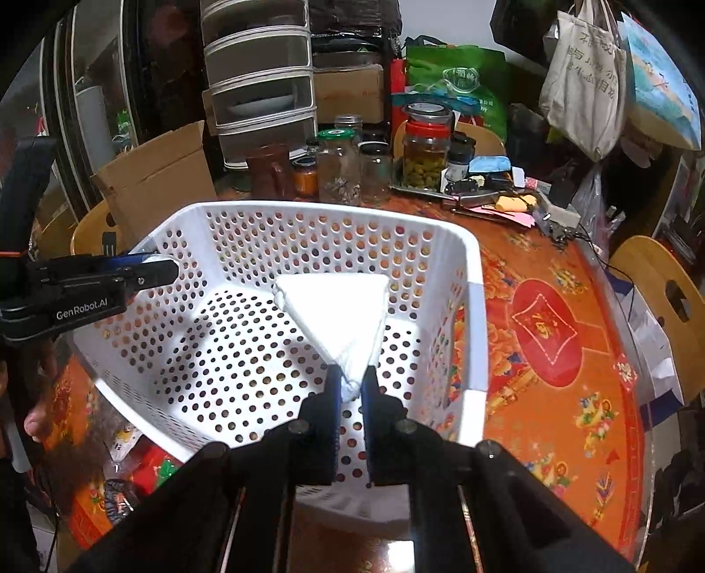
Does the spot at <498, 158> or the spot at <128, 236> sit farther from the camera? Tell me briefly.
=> Farther: the spot at <498, 158>
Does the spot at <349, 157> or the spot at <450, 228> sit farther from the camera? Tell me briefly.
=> Farther: the spot at <349, 157>
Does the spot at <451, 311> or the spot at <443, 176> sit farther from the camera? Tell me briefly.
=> Farther: the spot at <443, 176>
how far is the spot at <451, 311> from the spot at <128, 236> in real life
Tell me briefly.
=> They're about 52.2 cm apart.
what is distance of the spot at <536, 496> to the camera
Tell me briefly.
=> Looks like 4.1 cm.
